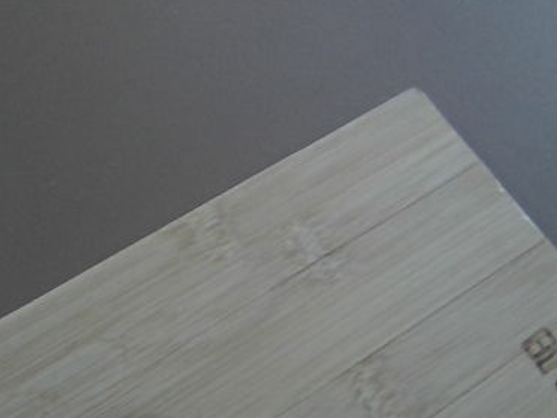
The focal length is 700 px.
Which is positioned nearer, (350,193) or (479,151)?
(350,193)

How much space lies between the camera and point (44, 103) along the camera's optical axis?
0.788ft

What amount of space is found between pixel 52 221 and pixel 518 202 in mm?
152

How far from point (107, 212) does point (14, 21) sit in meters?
0.08

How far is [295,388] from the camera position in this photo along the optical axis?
0.618ft

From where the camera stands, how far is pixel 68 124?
23.7 centimetres

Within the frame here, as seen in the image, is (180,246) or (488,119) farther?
(488,119)

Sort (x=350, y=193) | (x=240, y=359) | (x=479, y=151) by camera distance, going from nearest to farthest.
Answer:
(x=240, y=359) → (x=350, y=193) → (x=479, y=151)

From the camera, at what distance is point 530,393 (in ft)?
0.64

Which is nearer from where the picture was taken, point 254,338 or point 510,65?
point 254,338

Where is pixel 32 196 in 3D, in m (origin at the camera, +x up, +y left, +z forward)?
(0.004, 0.079, 0.225)

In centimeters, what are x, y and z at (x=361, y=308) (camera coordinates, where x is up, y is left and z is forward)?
(-2.9, -2.4, 20.0)

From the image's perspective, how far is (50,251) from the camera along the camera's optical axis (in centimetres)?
21.7

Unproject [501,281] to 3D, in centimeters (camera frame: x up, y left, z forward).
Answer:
(-2.1, -6.6, 20.8)

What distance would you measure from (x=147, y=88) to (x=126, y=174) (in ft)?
0.11

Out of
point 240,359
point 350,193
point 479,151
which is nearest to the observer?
point 240,359

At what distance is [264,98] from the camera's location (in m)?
0.25

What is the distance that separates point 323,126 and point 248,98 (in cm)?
2.8

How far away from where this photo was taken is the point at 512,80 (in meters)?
0.26

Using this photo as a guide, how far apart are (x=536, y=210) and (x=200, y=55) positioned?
0.418ft

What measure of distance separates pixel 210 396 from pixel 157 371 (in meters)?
0.02

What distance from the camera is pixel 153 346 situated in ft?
0.63

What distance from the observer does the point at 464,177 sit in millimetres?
222
